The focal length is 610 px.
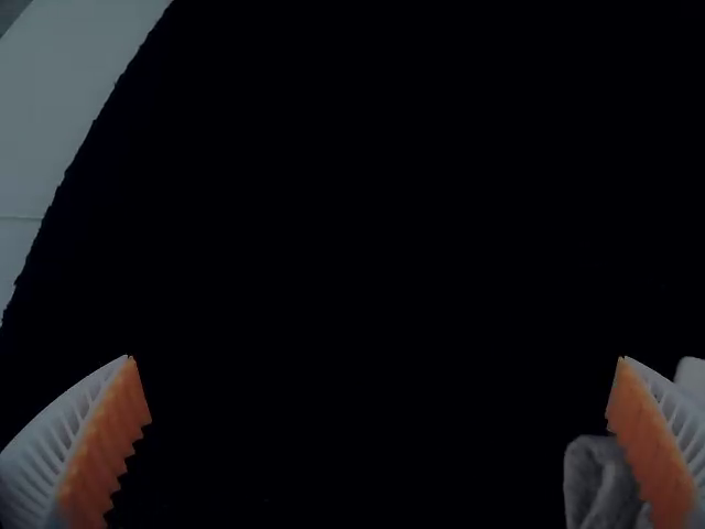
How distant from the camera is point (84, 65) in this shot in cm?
37.7

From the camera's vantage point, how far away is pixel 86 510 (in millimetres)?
90

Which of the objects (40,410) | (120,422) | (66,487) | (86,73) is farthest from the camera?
(86,73)

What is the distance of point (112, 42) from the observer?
0.390m

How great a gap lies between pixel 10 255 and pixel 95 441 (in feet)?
0.827

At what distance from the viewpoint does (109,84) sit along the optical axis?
0.361 meters

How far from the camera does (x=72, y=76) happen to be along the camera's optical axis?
1.216ft

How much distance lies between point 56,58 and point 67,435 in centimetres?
40.8

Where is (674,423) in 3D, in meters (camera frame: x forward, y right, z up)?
(0.103, 0.057, -0.029)

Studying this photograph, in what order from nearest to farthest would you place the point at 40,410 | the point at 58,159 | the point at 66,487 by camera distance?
the point at 66,487 → the point at 40,410 → the point at 58,159

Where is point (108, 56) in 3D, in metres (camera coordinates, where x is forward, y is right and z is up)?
(0.380, -0.205, 0.163)

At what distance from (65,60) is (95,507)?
1.342ft

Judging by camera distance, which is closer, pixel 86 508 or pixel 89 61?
pixel 86 508

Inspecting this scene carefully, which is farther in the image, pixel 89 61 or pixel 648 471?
pixel 89 61

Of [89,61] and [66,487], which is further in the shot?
[89,61]

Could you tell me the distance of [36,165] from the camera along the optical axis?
0.323 metres

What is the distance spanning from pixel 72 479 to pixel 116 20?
436 mm

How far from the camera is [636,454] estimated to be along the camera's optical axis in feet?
0.368

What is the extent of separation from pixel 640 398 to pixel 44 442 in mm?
117

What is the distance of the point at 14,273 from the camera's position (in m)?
0.281

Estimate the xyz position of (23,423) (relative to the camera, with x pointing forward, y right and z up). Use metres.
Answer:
(0.223, -0.166, -0.068)

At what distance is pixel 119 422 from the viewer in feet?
0.363

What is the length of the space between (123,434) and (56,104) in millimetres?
338
